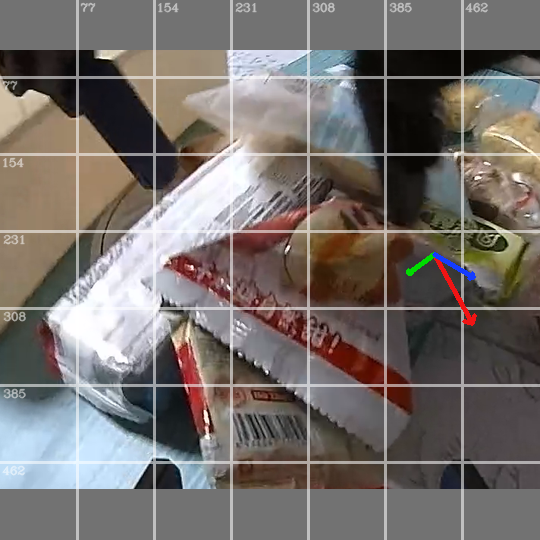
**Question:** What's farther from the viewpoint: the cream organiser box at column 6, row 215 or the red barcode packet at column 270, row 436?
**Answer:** the cream organiser box

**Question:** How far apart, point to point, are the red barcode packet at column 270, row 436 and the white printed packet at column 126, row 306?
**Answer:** 82 mm

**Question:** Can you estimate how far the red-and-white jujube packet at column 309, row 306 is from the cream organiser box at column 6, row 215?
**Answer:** 161 mm

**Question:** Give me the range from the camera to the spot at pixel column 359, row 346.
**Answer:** 141 mm

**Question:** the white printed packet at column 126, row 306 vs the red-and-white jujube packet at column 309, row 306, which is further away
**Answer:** the white printed packet

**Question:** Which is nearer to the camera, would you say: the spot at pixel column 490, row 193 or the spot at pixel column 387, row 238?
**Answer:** the spot at pixel column 387, row 238

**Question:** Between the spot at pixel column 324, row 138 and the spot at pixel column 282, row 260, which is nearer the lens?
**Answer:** the spot at pixel column 282, row 260

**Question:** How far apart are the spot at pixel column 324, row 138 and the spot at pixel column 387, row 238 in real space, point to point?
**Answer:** 73 mm

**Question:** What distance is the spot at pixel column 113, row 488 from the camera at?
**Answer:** 173 mm

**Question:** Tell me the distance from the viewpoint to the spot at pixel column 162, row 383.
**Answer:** 171 mm

